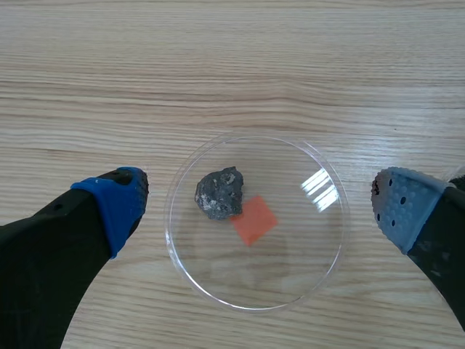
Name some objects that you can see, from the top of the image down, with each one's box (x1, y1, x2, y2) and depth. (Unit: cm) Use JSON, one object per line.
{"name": "clear plastic dish", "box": [165, 132, 349, 313], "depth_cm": 15.7}
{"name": "dark gray rock", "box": [195, 167, 243, 220], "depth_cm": 15.5}
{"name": "orange paper square", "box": [231, 196, 278, 246], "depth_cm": 15.6}

